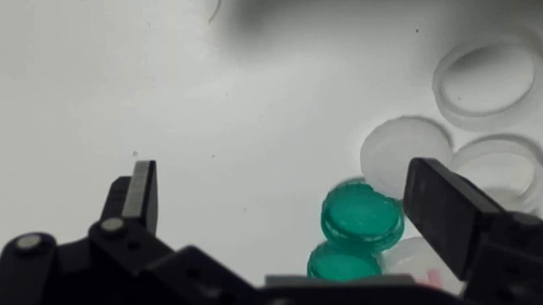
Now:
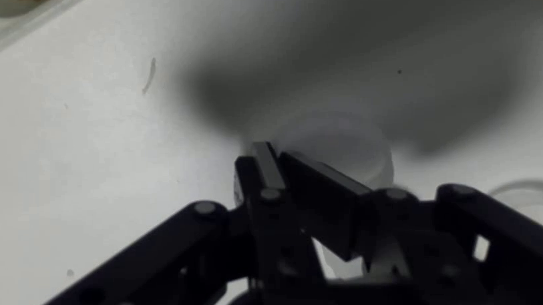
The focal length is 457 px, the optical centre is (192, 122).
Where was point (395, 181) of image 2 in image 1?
[399, 120]
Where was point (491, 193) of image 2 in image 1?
[477, 141]
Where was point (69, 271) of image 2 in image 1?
[134, 152]
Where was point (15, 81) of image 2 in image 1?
[114, 0]
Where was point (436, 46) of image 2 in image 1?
[451, 14]
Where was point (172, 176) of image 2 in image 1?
[222, 90]
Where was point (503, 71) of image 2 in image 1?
[505, 43]
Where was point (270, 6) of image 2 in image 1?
out of view
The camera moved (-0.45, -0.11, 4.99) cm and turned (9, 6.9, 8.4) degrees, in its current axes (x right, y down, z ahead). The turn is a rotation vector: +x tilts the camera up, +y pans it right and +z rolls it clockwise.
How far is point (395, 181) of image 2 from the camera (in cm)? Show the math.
In image 1: (399, 120)
Lens distortion: small
With the camera's turn undone = (399, 120) rotated by (-9, -6.9, -8.4) degrees = (340, 165)
Parallax in x = 340 - 395 = -55 px
Pixels from centre = 340 - 192 = 148 px
Depth = (focal length * move right - pixels from centre * move ahead) / parallax = (457 * (-0.45) - 148 * 4.99) / (-55) = (-205.65 - 738.52) / (-55) = -944.17 / (-55) = 17.2 cm
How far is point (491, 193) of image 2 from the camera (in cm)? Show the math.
In image 1: (477, 141)
Lens distortion: small
With the camera's turn undone = (477, 141) rotated by (-9, -6.9, -8.4) degrees = (413, 174)
Parallax in x = 413 - 491 = -78 px
Pixels from centre = 413 - 192 = 221 px
Depth = (focal length * move right - pixels from centre * move ahead) / parallax = (457 * (-0.45) - 221 * 4.99) / (-78) = (-205.65 - 1102.79) / (-78) = -1308.44 / (-78) = 16.8 cm
